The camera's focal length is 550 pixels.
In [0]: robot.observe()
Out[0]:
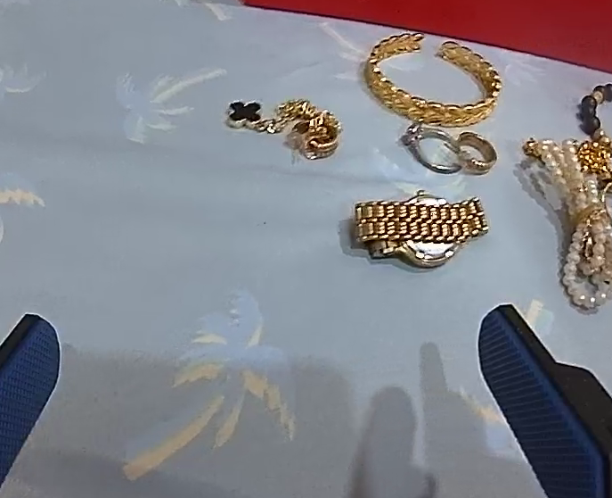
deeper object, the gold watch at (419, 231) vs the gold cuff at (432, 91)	the gold cuff
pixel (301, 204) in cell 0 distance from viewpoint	17.8 cm
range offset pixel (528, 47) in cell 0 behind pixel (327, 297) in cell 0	8.4 cm
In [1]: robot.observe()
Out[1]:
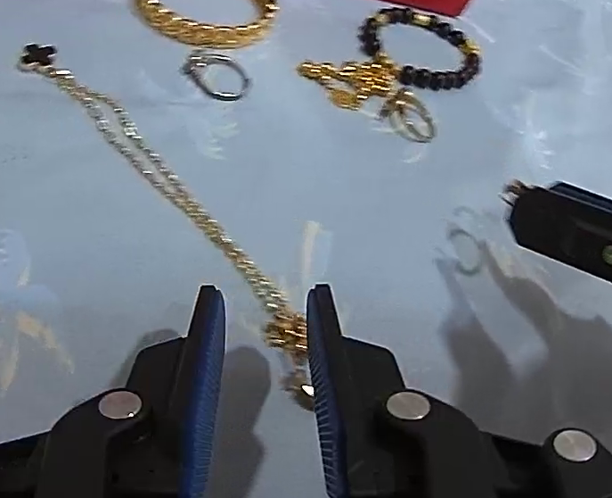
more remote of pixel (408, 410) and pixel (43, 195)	pixel (43, 195)
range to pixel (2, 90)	15.4 cm
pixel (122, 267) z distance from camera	14.2 cm
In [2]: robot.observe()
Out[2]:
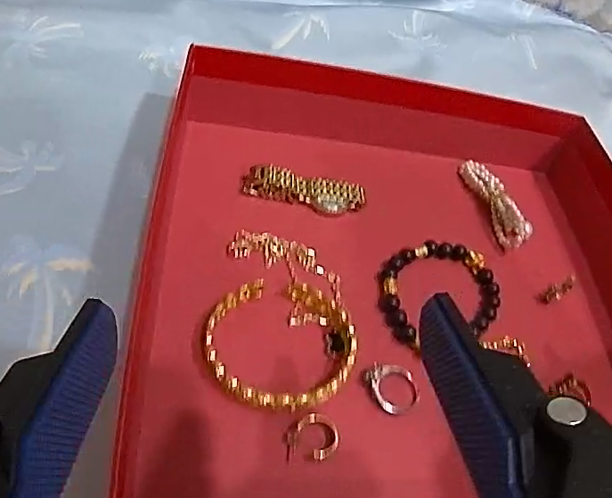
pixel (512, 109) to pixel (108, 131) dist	22.7 cm
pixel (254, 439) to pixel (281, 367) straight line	3.3 cm
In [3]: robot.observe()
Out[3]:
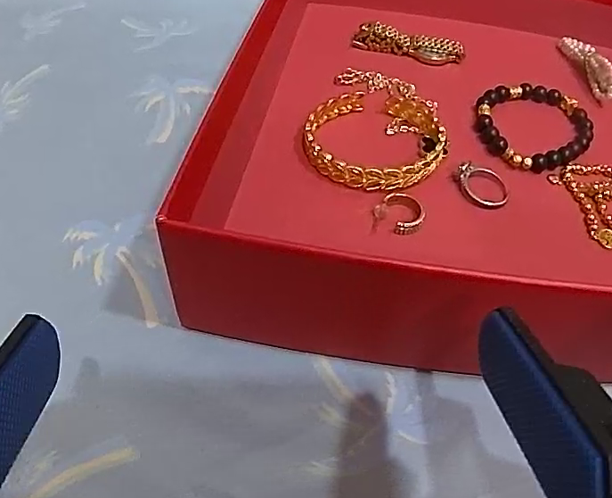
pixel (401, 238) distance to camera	19.7 cm
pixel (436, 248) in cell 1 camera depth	18.6 cm
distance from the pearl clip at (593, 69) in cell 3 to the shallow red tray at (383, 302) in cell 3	21.9 cm
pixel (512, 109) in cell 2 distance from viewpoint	29.7 cm
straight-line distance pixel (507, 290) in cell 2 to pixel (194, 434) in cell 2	16.8 cm
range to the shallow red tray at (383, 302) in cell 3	13.8 cm
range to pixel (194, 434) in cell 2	18.6 cm
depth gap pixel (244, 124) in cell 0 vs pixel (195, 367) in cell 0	5.6 cm
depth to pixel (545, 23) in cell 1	33.0 cm
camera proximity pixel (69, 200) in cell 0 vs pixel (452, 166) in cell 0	pixel (69, 200) in cell 0
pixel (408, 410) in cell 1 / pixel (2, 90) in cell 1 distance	15.5 cm
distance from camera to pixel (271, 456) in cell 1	13.2 cm
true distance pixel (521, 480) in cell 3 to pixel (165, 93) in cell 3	22.2 cm
